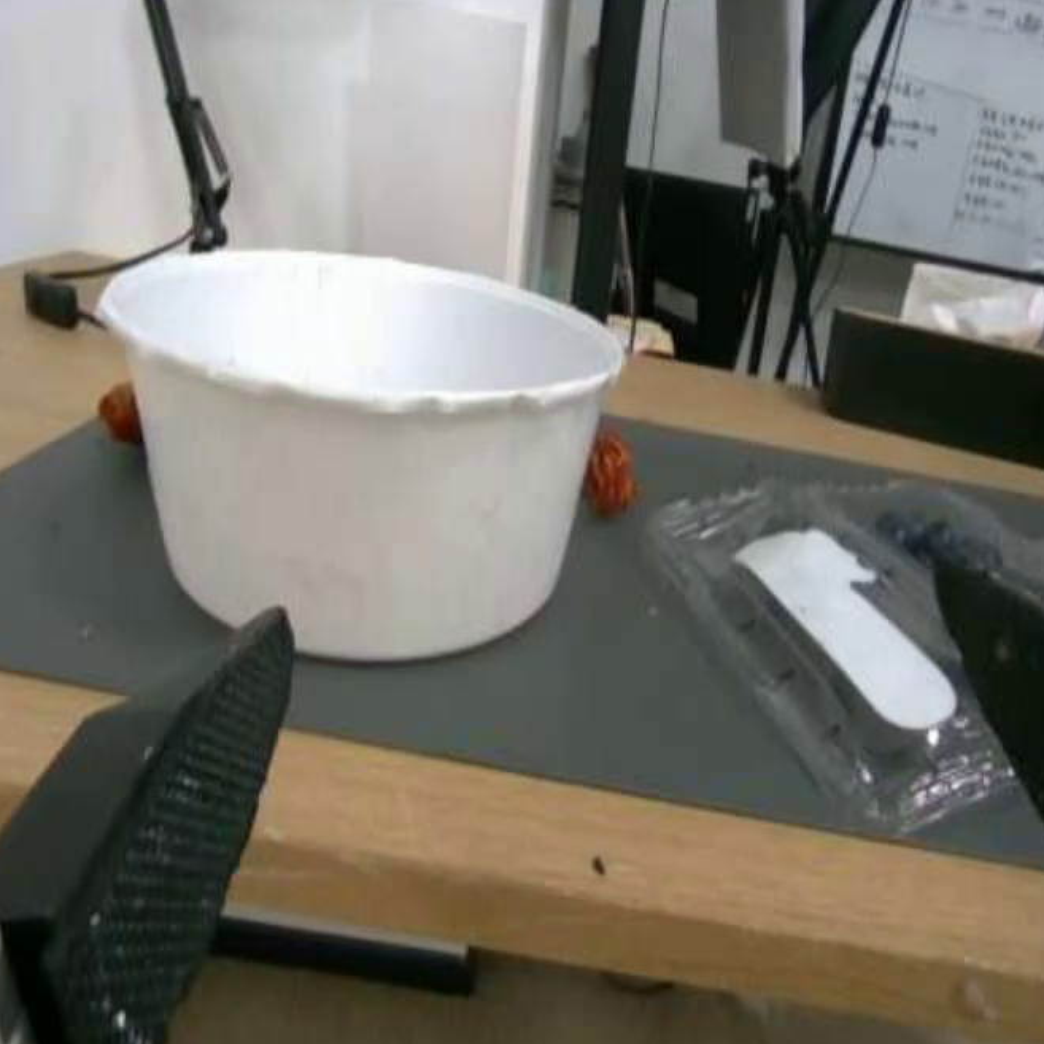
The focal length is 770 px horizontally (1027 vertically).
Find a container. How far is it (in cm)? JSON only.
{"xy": [367, 429], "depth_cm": 26.3}
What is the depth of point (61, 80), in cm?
76.9
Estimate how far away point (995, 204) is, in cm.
245.9
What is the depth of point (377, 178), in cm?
77.2
